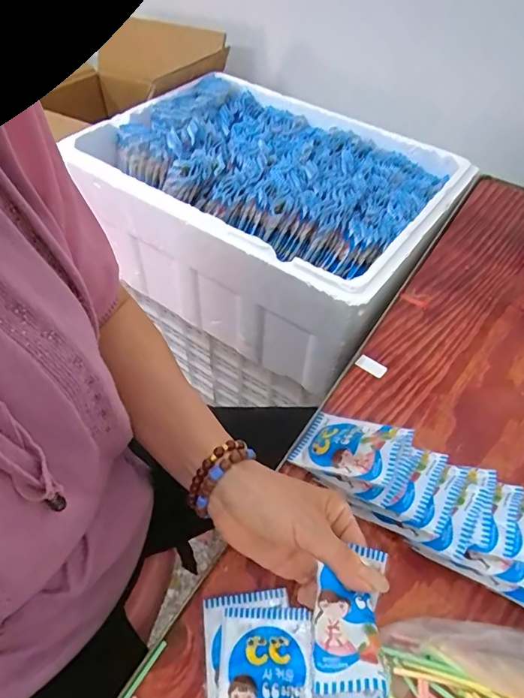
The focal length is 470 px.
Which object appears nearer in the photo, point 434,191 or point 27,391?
point 27,391

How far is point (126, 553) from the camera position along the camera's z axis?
16.67 inches

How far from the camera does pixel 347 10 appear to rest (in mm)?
1294

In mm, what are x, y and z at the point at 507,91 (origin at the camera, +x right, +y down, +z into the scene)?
(444, -465, 842)

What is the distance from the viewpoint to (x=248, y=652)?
0.351 metres

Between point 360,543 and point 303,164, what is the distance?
0.626m

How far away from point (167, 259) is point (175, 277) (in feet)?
0.101

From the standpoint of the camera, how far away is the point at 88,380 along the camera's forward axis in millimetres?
286

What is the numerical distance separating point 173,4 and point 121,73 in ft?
1.028

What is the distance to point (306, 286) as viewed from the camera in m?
0.572

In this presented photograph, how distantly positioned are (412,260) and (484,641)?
438mm

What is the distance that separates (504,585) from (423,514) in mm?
75

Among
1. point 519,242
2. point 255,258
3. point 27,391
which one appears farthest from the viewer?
point 519,242

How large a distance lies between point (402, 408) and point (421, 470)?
9.7 centimetres

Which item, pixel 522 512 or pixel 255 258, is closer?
pixel 522 512

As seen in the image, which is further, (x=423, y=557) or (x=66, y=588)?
(x=423, y=557)

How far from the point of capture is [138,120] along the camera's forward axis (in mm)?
830

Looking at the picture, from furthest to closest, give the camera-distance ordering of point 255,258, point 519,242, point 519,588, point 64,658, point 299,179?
point 299,179, point 519,242, point 255,258, point 64,658, point 519,588

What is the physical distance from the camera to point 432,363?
52.5 centimetres

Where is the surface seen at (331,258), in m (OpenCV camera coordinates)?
(0.106, -0.138, 0.710)

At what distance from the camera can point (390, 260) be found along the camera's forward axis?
60.7 centimetres

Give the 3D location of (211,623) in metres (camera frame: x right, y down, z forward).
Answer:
(-0.040, 0.214, 0.365)

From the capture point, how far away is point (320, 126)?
2.836 ft
